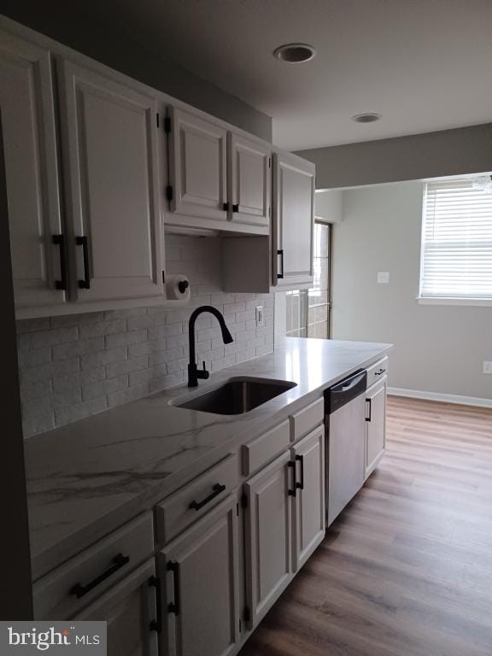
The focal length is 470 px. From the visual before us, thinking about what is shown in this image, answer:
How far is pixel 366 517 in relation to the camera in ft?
9.36

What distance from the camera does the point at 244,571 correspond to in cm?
178

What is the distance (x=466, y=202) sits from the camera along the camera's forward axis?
485cm

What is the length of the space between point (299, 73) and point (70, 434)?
2015 mm

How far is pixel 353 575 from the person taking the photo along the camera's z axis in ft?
7.59

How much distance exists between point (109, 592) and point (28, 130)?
1217 millimetres

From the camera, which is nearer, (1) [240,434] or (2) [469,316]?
(1) [240,434]

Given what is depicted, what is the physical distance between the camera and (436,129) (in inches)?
132

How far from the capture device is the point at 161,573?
4.38ft

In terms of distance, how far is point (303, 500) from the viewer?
2207 mm

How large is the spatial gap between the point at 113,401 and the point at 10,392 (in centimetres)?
141

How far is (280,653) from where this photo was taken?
185cm

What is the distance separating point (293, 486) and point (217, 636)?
0.67m

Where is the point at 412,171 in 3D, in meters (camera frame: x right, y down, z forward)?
(1.25, -1.18, 3.52)

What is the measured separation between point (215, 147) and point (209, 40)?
0.45m

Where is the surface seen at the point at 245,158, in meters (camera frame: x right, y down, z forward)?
(0.00, -0.82, 2.26)

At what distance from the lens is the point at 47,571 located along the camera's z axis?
1013mm

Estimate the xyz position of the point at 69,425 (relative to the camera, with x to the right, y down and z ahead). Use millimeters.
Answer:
(-652, 361, 1732)

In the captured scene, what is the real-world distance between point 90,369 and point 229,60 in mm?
1568

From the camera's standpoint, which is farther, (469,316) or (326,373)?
(469,316)

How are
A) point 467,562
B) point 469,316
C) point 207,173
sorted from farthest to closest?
point 469,316 > point 467,562 > point 207,173

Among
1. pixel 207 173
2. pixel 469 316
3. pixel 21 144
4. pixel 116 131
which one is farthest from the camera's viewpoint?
pixel 469 316

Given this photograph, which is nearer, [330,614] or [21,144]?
[21,144]
